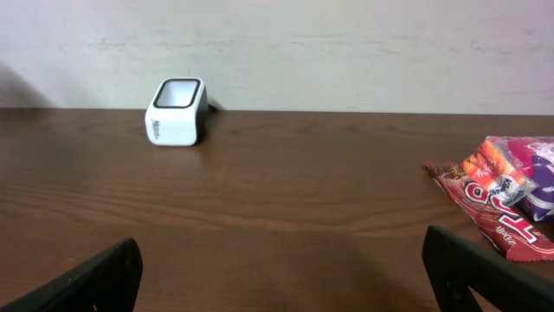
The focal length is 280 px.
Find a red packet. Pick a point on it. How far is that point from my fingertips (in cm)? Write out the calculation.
Where the fingertips would meet: pixel (273, 258), depth ≈ 9.5 cm
Red packet: pixel (516, 238), depth ≈ 27.7 cm
Ahead = object depth − fingertip depth = 27.7 − 9.5 = 18.2 cm
Right of the fingertips ≈ 24.1 cm
Down from the fingertips ≈ 4.9 cm
Straight-line distance = √(ahead² + right² + down²) = √(18.2² + 24.1² + 4.9²) = 30.6 cm
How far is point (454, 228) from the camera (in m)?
0.322
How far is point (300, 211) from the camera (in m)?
0.351
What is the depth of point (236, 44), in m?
0.539
